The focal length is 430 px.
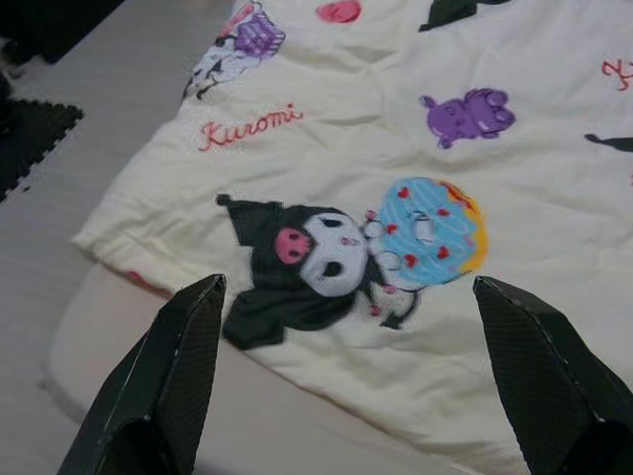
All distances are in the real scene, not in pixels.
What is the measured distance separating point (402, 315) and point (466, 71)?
0.353 m

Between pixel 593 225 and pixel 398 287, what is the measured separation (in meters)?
0.202

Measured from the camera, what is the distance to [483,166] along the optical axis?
1.574 ft

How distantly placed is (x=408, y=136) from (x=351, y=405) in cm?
30.9

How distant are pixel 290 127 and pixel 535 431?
0.501 meters

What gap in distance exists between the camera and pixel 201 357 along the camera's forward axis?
91mm

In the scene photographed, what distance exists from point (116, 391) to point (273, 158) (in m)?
0.466

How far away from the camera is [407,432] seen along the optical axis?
36.7cm

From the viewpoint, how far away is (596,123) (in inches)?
19.39

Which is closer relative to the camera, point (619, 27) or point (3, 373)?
point (619, 27)

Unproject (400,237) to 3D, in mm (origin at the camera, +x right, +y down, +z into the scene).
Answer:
(86, 1, 436)

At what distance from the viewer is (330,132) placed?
1.748 feet

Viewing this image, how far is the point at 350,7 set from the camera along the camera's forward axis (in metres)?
0.663

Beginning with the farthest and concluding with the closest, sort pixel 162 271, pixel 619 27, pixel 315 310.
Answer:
pixel 619 27 > pixel 162 271 > pixel 315 310

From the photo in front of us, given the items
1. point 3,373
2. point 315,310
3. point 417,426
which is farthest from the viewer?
point 3,373

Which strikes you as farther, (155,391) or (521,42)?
(521,42)

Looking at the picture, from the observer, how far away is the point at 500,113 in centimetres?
51.7

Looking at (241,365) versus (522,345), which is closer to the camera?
(522,345)

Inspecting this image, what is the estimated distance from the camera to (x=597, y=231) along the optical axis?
414 millimetres

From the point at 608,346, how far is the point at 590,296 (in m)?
0.049

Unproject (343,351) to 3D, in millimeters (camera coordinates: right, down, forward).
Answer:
(25, 107, 404)

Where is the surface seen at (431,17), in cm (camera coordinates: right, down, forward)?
(16.8, -32.0, 62.5)

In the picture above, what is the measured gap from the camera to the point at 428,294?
396 mm
